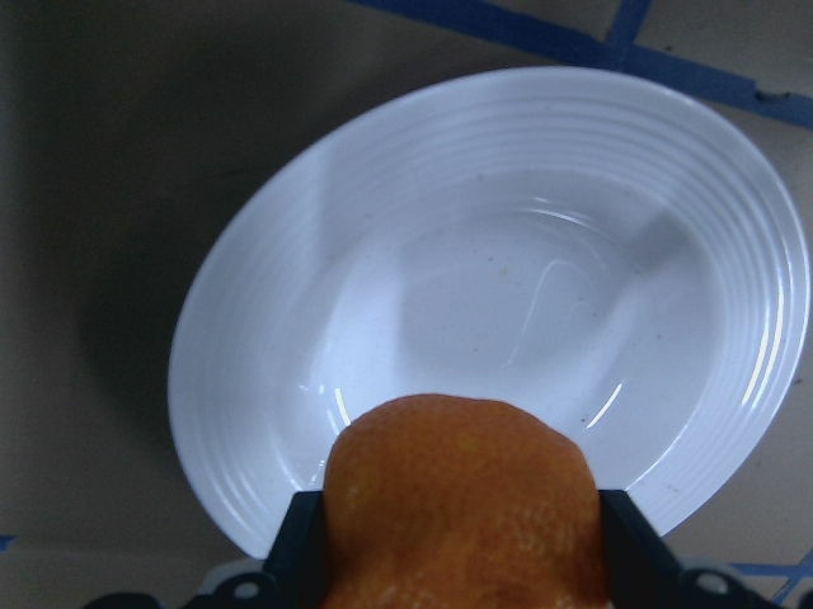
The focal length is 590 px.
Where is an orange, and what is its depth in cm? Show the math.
Position in the image: (461, 506)
Opposite edges: (325, 501), (597, 501)
Size in pixels = 597 - 325 = 272 px
Real size: about 6.8 cm
Depth = focal length * real size / size in pixels = 590 * 6.8 / 272 = 14.8 cm
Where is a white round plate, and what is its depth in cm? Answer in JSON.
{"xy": [563, 244], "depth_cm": 20.4}
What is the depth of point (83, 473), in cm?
23.4
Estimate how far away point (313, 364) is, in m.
0.206
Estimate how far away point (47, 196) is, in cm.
18.1
